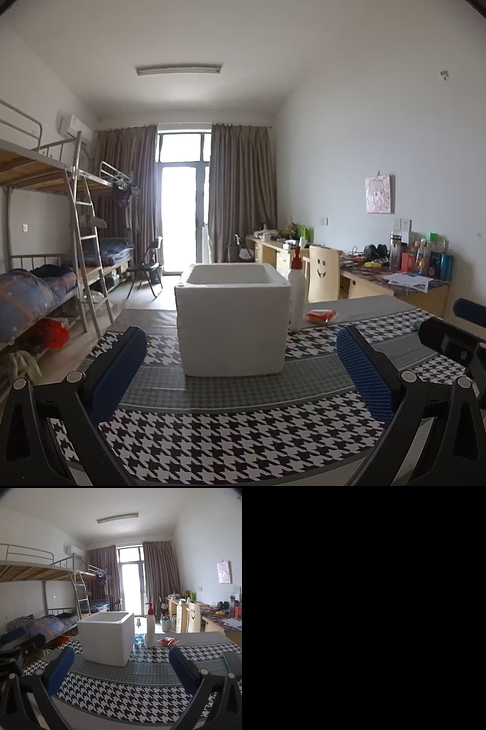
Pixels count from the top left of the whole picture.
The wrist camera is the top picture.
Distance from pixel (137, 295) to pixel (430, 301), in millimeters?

Roughly 3101 mm in a straight line.

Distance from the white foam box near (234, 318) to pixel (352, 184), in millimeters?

Roughly 1994 mm in a straight line.

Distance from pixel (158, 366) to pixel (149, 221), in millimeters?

Roughly 3608 mm in a straight line.

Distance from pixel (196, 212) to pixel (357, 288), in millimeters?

Roughly 3317 mm in a straight line.

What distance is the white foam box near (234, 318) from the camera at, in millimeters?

Looks like 319 mm.

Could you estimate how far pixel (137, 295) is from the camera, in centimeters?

Roughly 281.0 cm from the viewpoint.

